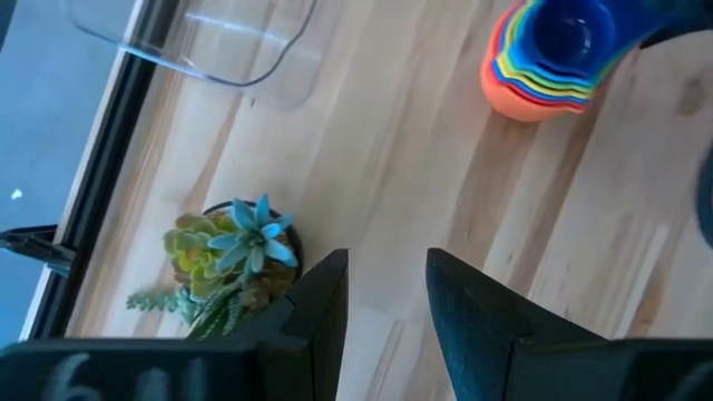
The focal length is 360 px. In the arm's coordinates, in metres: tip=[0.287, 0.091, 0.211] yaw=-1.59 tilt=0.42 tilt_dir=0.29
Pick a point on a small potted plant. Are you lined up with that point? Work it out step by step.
Small potted plant: pixel (231, 245)
Going straight down, the gripper lands at: (403, 236)
Gap right in the image ≈ -0.117 m
Gap up in the image ≈ -0.003 m
Image right, in the arm's axes = (cos(yaw), sin(yaw)) = (cos(-1.59), sin(-1.59)) = (-0.019, -1.000)
Image up, in the arm's axes = (-sin(yaw), cos(yaw)) = (1.000, -0.019)
Move = gap right × image right + gap up × image up = -0.117 × (-0.019, -1.000) + (-0.003) × (1.000, -0.019) = (-0.001, 0.117) m
Goal = tip + move = (0.287, 0.091) + (-0.001, 0.117) = (0.286, 0.208) m
Length of the move = √((-0.001)² + 0.117²) = 0.117 m
Lined up (within 0.02 m)? 0.117 ≥ 0.02, so no
